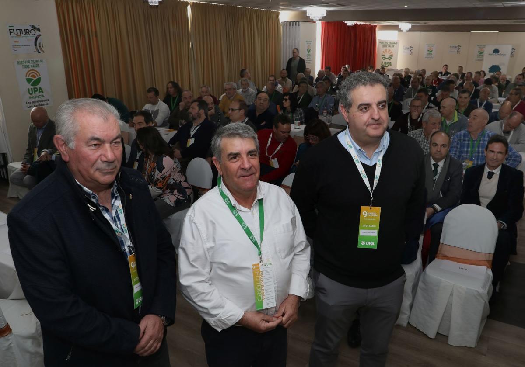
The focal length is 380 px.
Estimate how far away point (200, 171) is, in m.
3.96
